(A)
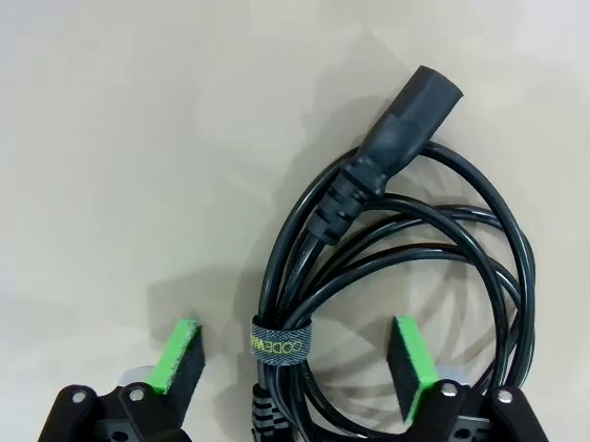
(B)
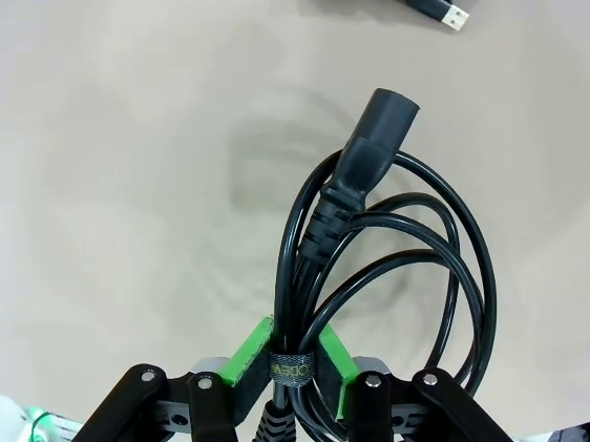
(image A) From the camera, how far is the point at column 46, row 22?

11.6 centimetres

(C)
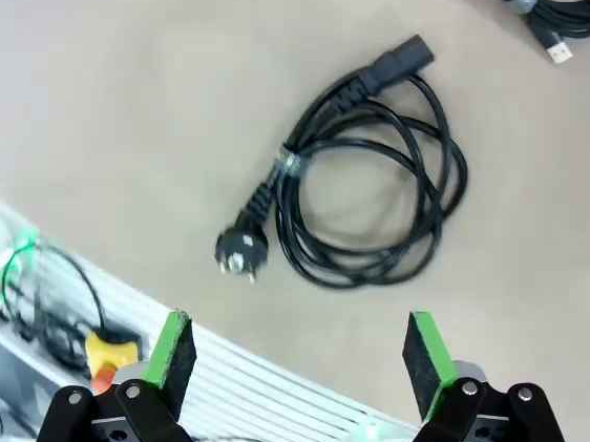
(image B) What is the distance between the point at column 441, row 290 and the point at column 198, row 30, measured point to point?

21.2 centimetres

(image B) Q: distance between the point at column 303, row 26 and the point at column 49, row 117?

16.0 centimetres

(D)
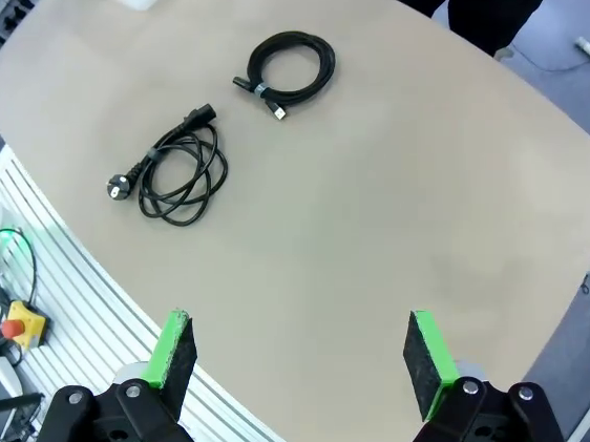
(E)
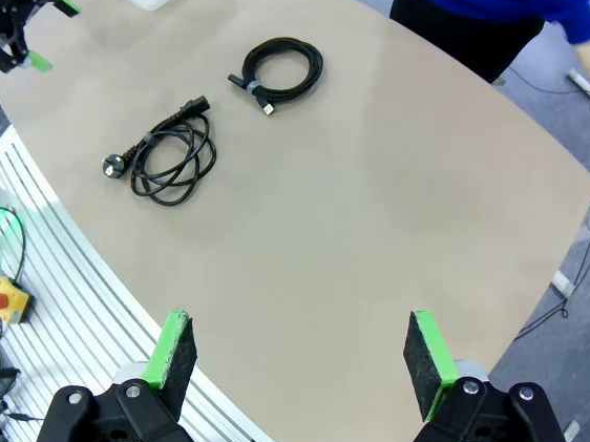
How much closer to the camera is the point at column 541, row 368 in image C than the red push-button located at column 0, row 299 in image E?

31.0 centimetres

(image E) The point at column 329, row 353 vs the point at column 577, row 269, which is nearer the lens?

the point at column 329, row 353

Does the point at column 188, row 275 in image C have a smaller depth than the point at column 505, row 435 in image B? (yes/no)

no

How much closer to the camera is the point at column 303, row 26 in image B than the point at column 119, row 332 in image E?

45.3 centimetres

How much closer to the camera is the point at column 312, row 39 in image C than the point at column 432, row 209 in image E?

27.7 centimetres

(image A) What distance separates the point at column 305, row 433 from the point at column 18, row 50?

19.7 centimetres

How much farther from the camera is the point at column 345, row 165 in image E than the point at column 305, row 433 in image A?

38.0 centimetres

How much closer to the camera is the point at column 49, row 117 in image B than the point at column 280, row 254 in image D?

28.0 centimetres

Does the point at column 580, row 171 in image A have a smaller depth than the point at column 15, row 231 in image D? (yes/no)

yes

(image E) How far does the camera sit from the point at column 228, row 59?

58.6 centimetres

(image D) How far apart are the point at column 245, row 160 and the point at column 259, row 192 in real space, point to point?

4.9 centimetres

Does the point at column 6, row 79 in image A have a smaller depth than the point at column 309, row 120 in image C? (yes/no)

yes

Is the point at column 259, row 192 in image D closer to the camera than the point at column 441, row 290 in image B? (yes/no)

no

